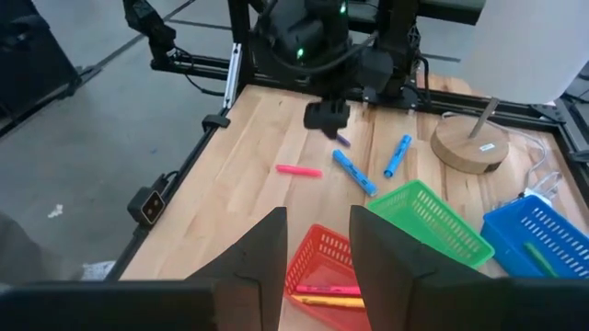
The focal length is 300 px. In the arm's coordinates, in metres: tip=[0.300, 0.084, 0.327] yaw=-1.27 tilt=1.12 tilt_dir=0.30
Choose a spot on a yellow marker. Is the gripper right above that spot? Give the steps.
Yellow marker: pixel (338, 302)
Going straight down, the gripper lands: below the picture
Offset right in the picture: about 0.053 m
Offset up in the picture: about 0.084 m
Picture right, in the arm's axes = (cos(yaw), sin(yaw)) = (cos(-1.27), sin(-1.27)) = (0.296, -0.955)
Picture up, in the arm's axes = (-sin(yaw), cos(yaw)) = (0.955, 0.296)
Move = offset right * picture right + offset up * picture up = 0.053 * (0.296, -0.955) + 0.084 * (0.955, 0.296) = (0.096, -0.026) m
New position = tip + move = (0.300, 0.084) + (0.096, -0.026) = (0.396, 0.058) m
Length of the move = sqrt(0.096^2 + (-0.026)^2) = 0.099 m
Lined up (within 0.02 m)? 0.099 >= 0.02, so no
